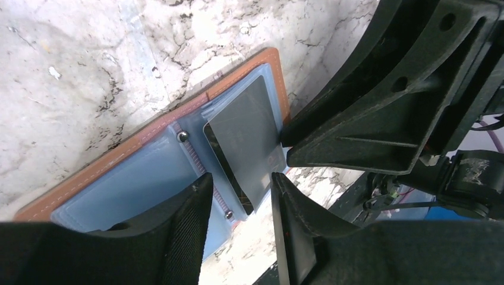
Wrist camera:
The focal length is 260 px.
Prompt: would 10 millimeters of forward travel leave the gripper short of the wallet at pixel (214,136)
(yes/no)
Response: Yes

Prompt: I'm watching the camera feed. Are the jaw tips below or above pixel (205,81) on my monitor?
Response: Below

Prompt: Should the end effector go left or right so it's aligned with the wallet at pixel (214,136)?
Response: Left

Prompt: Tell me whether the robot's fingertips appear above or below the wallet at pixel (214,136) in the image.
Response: Below

